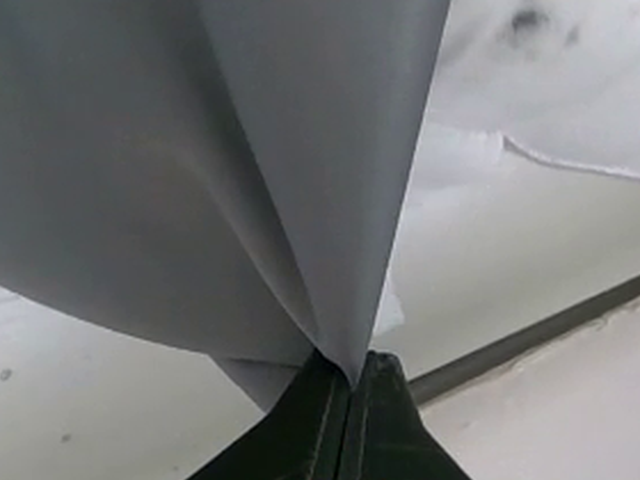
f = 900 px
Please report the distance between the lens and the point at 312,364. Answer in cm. I'd estimate 13.2 cm.
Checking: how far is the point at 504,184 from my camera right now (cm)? About 41.6 cm from the camera.
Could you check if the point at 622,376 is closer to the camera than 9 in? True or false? false
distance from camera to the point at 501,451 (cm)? About 47.1 cm.
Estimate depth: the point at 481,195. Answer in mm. I'd say 413 mm.
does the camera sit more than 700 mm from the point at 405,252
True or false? false
